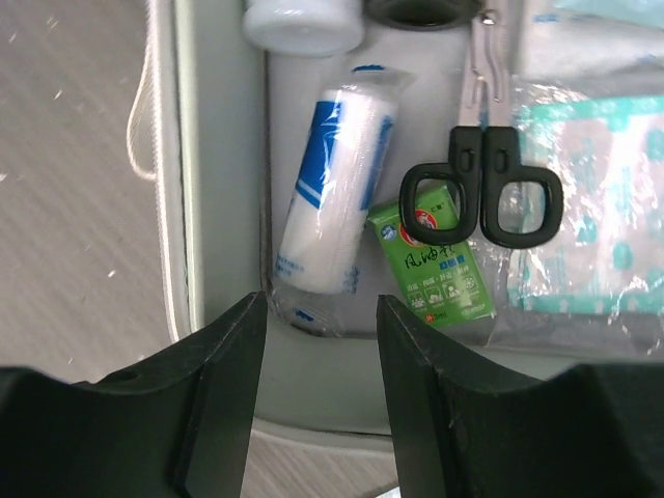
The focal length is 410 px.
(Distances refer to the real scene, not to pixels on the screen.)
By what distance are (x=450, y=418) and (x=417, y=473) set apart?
1.22 inches

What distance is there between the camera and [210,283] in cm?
13.6

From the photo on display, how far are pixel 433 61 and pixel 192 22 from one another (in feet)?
0.339

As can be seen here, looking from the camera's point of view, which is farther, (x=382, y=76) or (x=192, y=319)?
(x=382, y=76)

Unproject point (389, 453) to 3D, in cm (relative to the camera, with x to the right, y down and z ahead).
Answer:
(1.9, 6.0, 12.1)

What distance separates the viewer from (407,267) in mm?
176

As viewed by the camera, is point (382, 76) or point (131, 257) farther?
point (131, 257)

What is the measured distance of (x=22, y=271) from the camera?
0.225m

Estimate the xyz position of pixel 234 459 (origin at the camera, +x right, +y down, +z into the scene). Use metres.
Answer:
(-0.023, 0.052, 0.102)

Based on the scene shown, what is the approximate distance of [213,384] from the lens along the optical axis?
81mm

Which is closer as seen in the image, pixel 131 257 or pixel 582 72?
pixel 582 72

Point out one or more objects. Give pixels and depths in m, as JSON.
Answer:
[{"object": "small green carton", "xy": [441, 265], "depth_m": 0.174}, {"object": "wall", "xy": [223, 156], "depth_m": 0.147}, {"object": "gauze roll", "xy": [332, 197], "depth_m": 0.159}, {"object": "scissors", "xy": [482, 192], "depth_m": 0.163}]

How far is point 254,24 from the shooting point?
0.154 metres

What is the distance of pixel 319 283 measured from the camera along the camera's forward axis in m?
0.161

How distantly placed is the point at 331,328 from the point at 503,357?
0.082 m

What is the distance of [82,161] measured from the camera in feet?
0.687

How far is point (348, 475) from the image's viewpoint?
22.5cm

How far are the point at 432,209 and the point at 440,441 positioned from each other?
11.3cm
